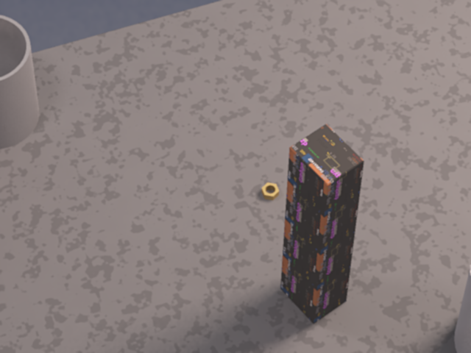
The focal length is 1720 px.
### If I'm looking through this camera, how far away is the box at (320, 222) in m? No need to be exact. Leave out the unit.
1.3

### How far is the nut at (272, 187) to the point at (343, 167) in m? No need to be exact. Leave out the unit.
0.2

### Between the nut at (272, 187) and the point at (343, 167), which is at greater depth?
nut at (272, 187)

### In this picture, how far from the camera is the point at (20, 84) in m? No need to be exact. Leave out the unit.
1.4

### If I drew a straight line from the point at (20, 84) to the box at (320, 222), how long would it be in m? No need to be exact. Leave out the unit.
0.3

